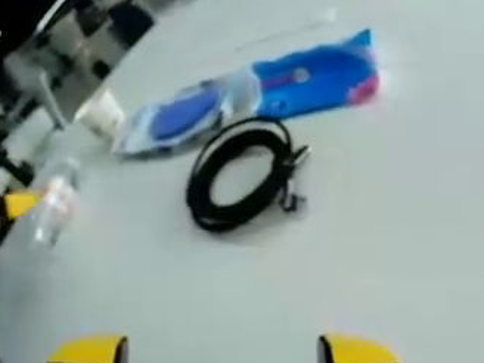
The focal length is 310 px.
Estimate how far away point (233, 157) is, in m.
0.293
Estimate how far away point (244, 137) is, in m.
0.281
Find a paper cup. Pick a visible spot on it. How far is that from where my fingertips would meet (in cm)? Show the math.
Where the fingertips would meet: pixel (241, 325), depth ≈ 12.8 cm
Paper cup: pixel (101, 114), depth ≈ 43.4 cm
Ahead = object depth - fingertip depth = 43.4 - 12.8 = 30.6 cm
Right of the fingertips ≈ -18.1 cm
Down from the fingertips ≈ -18.0 cm
Straight-line distance = √(ahead² + right² + down²) = √(30.6² + (-18.1)² + (-18.0)²) = 39.8 cm
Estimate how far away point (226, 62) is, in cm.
44.1
